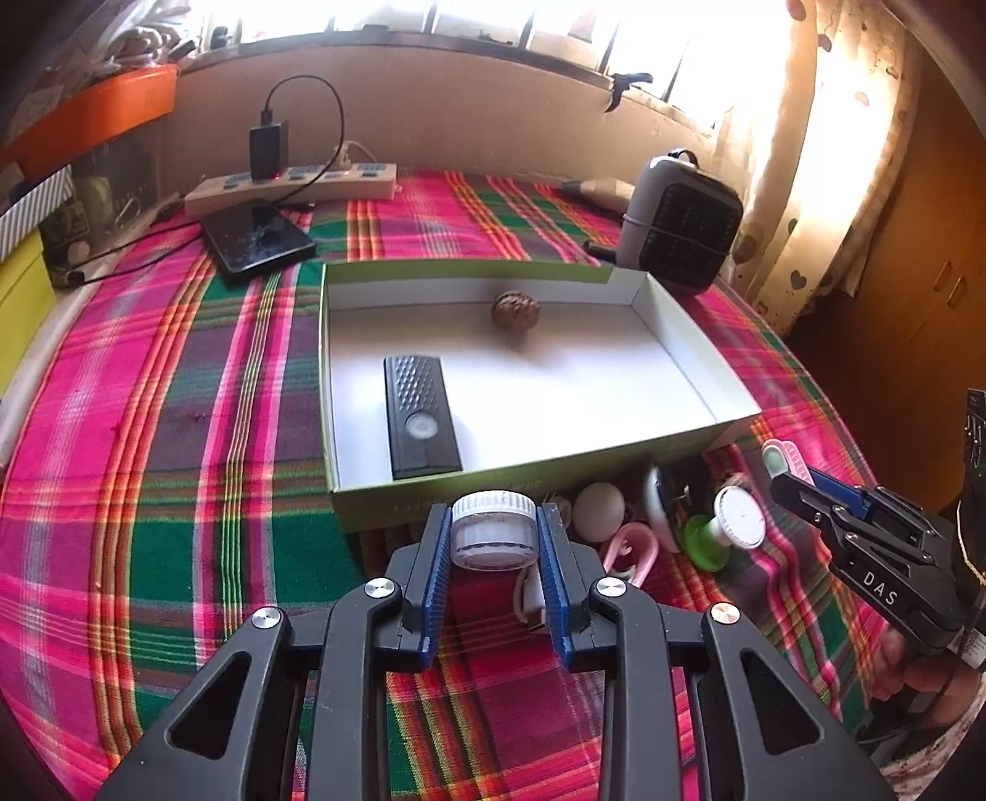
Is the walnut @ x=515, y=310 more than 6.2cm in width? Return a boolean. False
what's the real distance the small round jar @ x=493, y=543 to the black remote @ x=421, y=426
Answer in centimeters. 6.2cm
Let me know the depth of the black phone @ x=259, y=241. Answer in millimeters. 243mm
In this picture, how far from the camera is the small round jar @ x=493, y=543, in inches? 4.1in
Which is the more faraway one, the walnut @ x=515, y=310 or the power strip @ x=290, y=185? The power strip
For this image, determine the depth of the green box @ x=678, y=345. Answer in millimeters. 258mm
